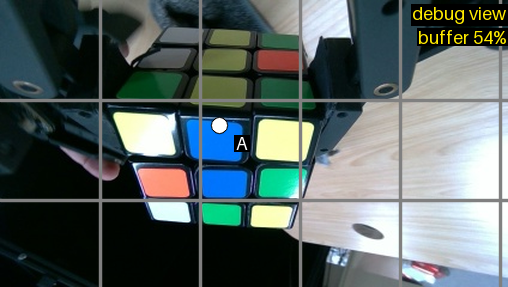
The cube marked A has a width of 2.3 inches.
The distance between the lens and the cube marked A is 2.9 inches.
